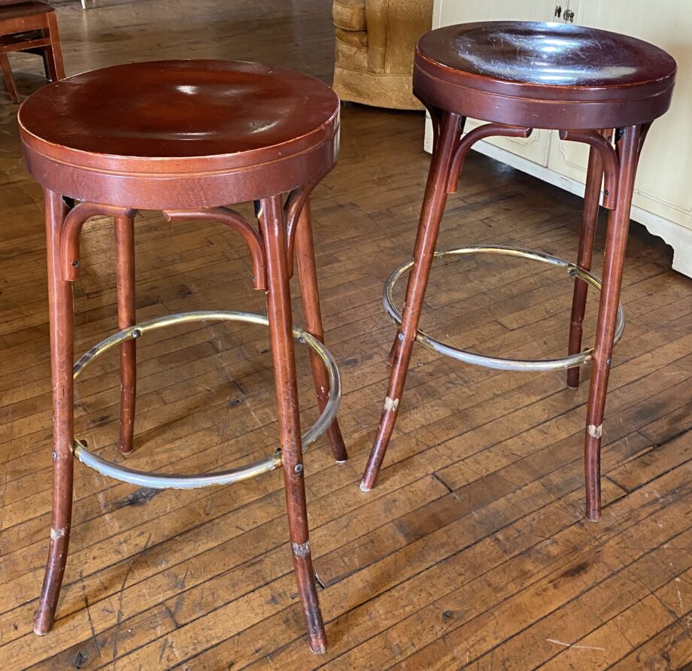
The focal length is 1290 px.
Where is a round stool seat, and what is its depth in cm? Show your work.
Position in the image: (179, 132)
Endpoints: (23, 137), (337, 128)
Size in pixels = sqrt((337 - 23)^2 + (137 - 128)^2) = 314 px
Real size: about 36.5 cm
Depth = focal length * real size / size in pixels = 1290 * 36.5 / 314 = 150.0 cm
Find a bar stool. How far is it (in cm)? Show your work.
Position in the image: (186, 177)
Endpoints: (177, 65), (317, 651)
Size in pixels = sqrt((317 - 177)^2 + (651 - 65)^2) = 602 px
Real size: about 72.5 cm
Depth = focal length * real size / size in pixels = 1290 * 72.5 / 602 = 155.4 cm
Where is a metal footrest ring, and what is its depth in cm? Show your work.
Position in the image: (220, 475)
Endpoints: (75, 439), (339, 378)
Size in pixels = sqrt((339 - 75)^2 + (439 - 378)^2) = 271 px
Real size: about 36.2 cm
Depth = focal length * real size / size in pixels = 1290 * 36.2 / 271 = 172.3 cm
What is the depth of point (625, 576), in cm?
187.2
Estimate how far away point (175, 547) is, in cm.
191.3
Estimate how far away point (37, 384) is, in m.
2.28
